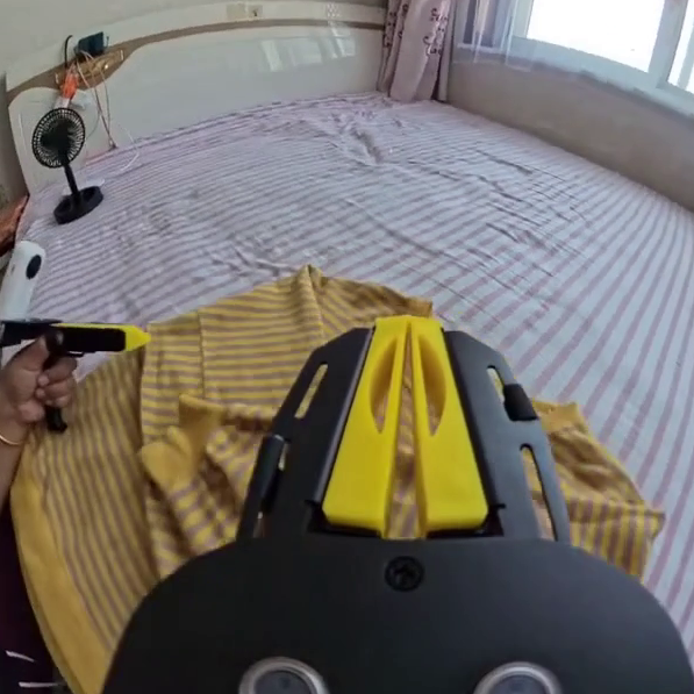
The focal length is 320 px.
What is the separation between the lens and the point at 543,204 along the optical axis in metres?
0.77

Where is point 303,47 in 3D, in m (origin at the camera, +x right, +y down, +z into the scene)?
(-0.320, -1.610, 1.325)

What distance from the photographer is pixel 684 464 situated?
287 mm

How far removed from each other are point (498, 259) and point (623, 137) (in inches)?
51.60

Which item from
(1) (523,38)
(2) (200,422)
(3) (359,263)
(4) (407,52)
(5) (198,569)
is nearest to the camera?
(5) (198,569)

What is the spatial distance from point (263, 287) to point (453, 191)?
60.9 cm

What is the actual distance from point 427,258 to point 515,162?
0.80m

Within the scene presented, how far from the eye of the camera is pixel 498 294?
53.3cm

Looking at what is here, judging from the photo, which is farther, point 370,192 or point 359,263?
point 370,192

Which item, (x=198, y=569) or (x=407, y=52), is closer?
(x=198, y=569)

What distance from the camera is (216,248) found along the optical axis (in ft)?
2.18

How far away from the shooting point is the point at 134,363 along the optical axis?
1.543ft

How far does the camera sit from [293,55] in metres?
1.33

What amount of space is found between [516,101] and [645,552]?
6.549ft

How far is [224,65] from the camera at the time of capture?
1.20 meters

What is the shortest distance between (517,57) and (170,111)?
70.86 inches

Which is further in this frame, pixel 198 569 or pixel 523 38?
pixel 523 38

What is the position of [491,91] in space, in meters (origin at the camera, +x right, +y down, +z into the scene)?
(0.764, -1.461, 1.373)

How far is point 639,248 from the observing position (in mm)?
625

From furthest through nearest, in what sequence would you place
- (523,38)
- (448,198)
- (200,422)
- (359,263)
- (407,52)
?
(407,52)
(523,38)
(448,198)
(359,263)
(200,422)

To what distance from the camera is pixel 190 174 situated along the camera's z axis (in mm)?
953

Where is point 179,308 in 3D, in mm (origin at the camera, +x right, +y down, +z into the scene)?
(-301, -63, 548)

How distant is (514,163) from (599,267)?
660 millimetres
